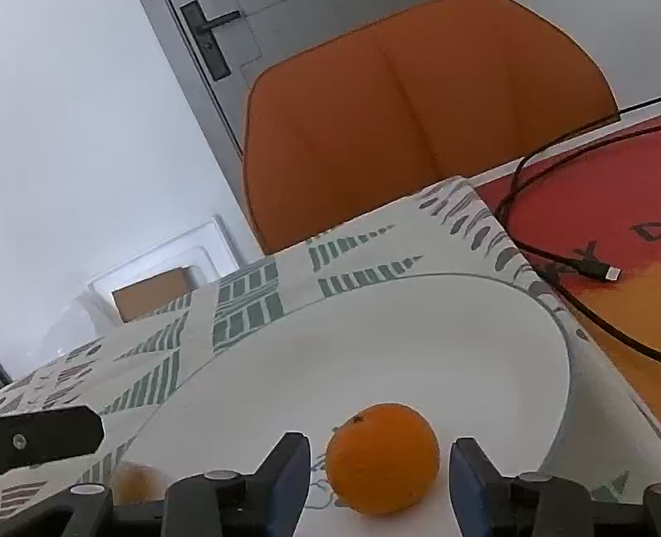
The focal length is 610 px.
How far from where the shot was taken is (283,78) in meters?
0.783

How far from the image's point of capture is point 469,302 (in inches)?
10.83

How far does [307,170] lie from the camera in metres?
0.756

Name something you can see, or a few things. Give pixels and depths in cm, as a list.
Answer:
- orange (382, 459): 20.9 cm

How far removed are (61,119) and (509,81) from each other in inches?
54.19

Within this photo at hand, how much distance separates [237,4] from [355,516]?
5.274 ft

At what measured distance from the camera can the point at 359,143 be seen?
0.777m

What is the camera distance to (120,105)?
165.3cm

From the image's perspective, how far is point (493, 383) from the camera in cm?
24.1

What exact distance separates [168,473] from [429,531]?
13.3cm

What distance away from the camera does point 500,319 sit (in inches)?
10.02

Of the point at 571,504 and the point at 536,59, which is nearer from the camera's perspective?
the point at 571,504

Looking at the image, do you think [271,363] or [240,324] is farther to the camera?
[240,324]

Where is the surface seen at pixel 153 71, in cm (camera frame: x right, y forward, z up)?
(-50.2, 162.8, 55.7)

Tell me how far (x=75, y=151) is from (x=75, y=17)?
15.58 inches

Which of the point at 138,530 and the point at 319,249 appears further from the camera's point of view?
the point at 319,249

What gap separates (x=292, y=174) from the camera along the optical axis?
750 mm

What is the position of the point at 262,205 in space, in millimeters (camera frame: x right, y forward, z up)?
(-82, 735, 76)
